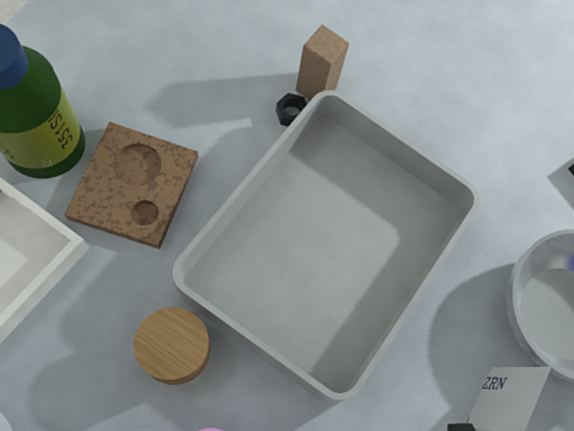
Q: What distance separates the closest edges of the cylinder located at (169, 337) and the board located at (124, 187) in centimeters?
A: About 4cm
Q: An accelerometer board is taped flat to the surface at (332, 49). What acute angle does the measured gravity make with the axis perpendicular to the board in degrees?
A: About 1 degree
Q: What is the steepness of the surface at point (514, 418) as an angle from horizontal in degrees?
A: About 77 degrees
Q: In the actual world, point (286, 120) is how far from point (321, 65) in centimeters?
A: About 4cm
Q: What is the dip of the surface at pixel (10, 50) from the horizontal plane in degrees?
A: About 0 degrees
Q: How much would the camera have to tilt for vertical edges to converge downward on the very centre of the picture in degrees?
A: About 21 degrees
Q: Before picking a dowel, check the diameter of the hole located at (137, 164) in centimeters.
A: About 3cm
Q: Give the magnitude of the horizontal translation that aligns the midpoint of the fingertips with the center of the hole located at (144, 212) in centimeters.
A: About 16cm
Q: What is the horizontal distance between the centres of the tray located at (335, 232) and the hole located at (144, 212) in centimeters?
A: About 11cm
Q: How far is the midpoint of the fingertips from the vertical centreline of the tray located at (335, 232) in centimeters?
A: About 13cm
